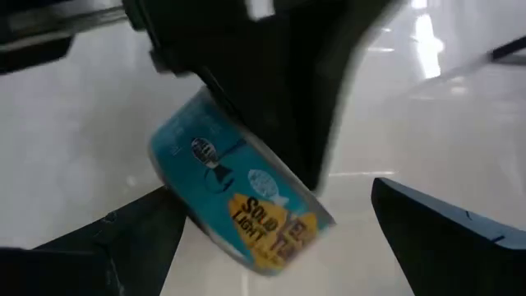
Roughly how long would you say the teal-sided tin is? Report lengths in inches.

2.2 in

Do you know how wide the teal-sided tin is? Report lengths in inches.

1.1 in

